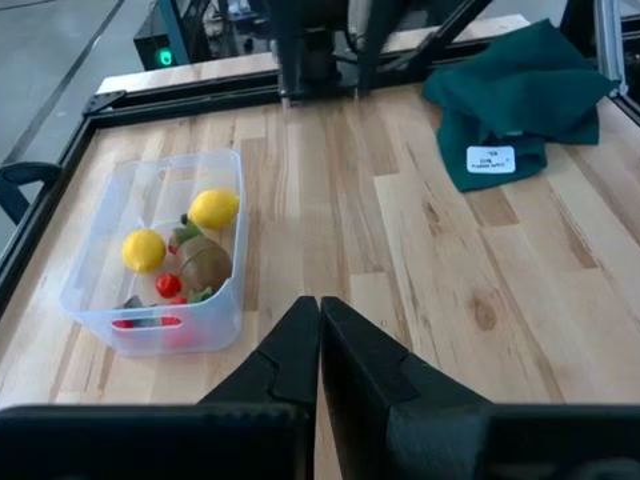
Which of the two, the point at [395, 304] or the point at [262, 178], is further from the camera?
A) the point at [262, 178] B) the point at [395, 304]
A
The point at [556, 68] or the point at [323, 56], which one's closer?
A) the point at [323, 56] B) the point at [556, 68]
B
Camera-wise, the point at [35, 290] or the point at [278, 378], which is closer?
A) the point at [35, 290] B) the point at [278, 378]
B
The point at [395, 304] is how far from the point at [556, 68]?
A) 16.8 cm B) 35.7 cm C) 7.9 cm
B
At what distance from the camera does the point at [491, 91] appear?
A) 51.0 cm B) 134.5 cm C) 82.8 cm D) 218.4 cm
A
